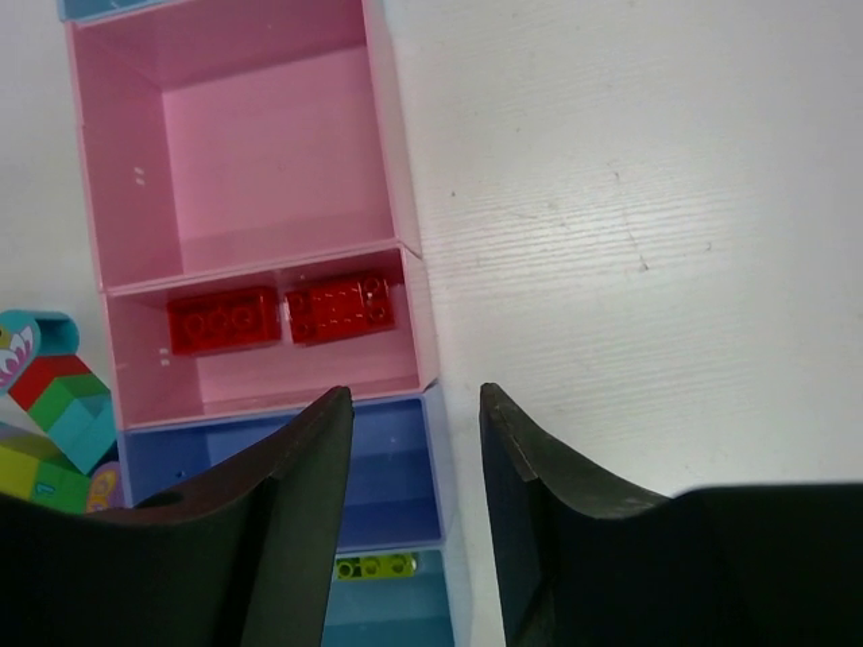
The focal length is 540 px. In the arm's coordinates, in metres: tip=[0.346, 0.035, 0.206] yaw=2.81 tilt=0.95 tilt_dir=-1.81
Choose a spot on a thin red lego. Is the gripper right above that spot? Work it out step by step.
Thin red lego: pixel (240, 317)
Going straight down, the gripper lands at: (467, 377)
Offset right in the picture ≈ -0.136 m
Offset up in the picture ≈ 0.038 m
Picture right, in the arm's axes = (cos(yaw), sin(yaw)) = (cos(2.81), sin(2.81)) = (-0.946, 0.326)
Picture up, in the arm's axes = (-sin(yaw), cos(yaw)) = (-0.326, -0.946)
Move = offset right · picture right + offset up · picture up = -0.136 · (-0.946, 0.326) + 0.038 · (-0.326, -0.946) = (0.116, -0.080) m
Target = tip + move = (0.346, 0.035) + (0.116, -0.080) = (0.462, -0.045) m
Length of the move = √(0.116² + (-0.080)²) = 0.141 m
Lined up (within 0.02 m)? 0.141 ≥ 0.02, so no
